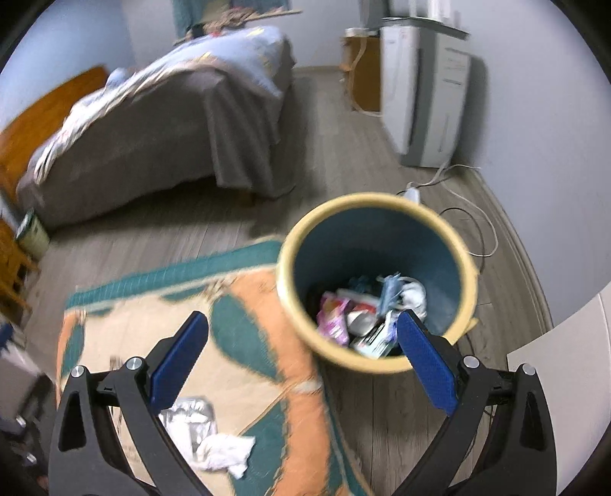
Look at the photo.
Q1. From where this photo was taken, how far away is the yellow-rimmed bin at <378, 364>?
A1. Roughly 0.20 m from the viewpoint.

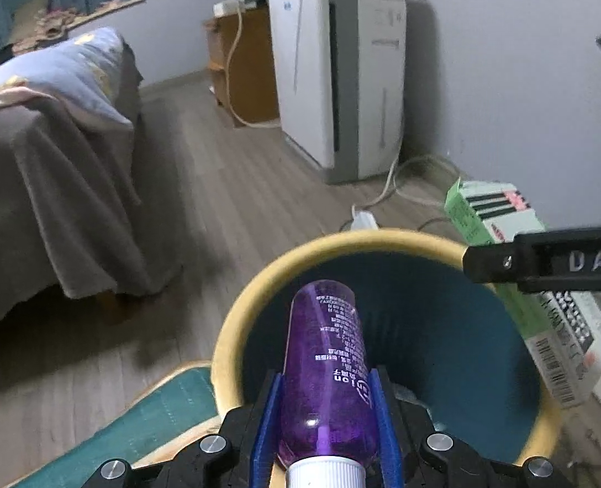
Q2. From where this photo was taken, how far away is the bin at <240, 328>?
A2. Roughly 0.24 m from the viewpoint.

